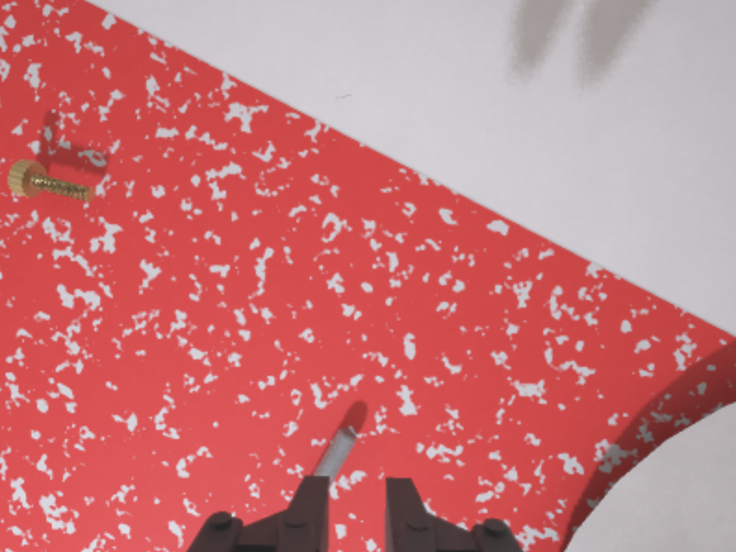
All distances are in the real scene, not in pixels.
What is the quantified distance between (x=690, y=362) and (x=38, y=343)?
25.9 centimetres

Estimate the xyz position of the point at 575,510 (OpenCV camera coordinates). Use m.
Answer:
(0.080, 0.091, 0.205)

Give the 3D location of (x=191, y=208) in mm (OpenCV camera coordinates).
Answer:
(-71, -27, 201)

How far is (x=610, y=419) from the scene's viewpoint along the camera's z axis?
202 mm

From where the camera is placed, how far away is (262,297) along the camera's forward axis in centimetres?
20.3

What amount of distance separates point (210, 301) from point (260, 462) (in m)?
0.068

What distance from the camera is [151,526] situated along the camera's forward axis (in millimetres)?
211

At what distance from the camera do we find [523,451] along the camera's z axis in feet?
0.669

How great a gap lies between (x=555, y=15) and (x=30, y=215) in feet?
0.734

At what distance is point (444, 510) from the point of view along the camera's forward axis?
20.7 centimetres

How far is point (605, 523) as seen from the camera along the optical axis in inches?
7.48

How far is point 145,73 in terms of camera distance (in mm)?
197

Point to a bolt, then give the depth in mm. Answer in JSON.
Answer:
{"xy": [39, 180], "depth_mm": 192}

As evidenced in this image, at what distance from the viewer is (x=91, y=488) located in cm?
21.0

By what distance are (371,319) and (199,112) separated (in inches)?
4.25
